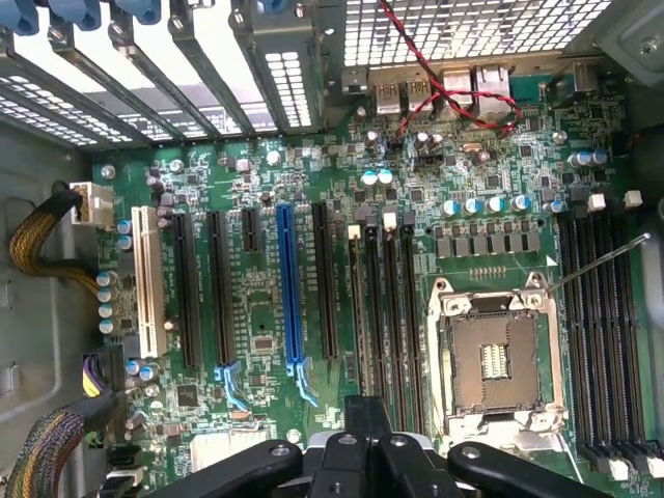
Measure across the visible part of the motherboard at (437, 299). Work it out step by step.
Actual size ≈ 32.0 cm
Edge pixels: (101, 330), (640, 281)
Apparent size = √((640 - 101)² + (330 - 281)²) = 541 px
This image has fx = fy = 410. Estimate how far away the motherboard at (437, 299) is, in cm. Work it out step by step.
Depth = focal length × actual size / apparent size = 410 × 32.0 / 541 = 24.3 cm
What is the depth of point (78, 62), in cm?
14.7
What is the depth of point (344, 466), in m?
0.09
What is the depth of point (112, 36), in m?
0.14
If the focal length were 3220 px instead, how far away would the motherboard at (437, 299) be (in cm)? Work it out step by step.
Depth = focal length × actual size / apparent size = 3220 × 32.0 / 541 = 190.5 cm
